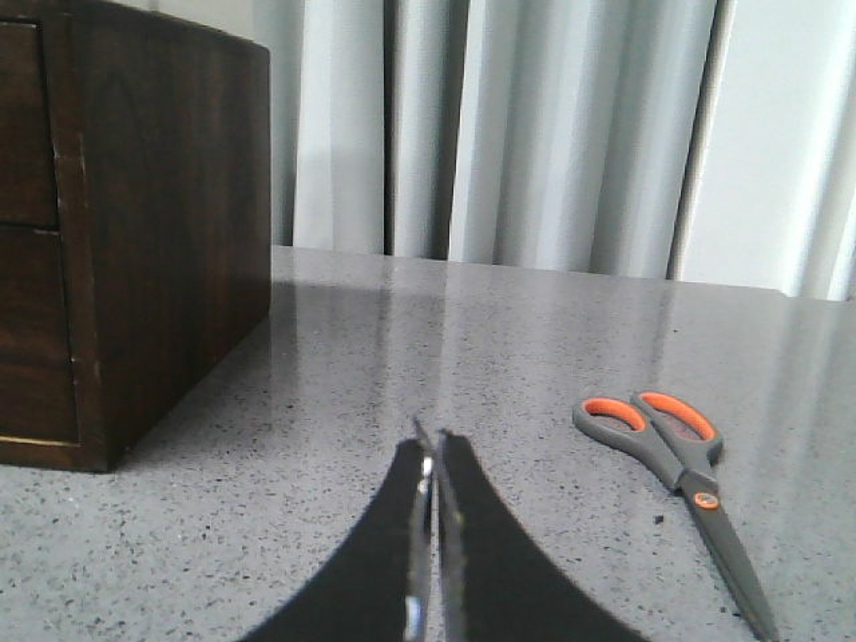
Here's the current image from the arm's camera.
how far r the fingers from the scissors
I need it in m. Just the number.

0.251

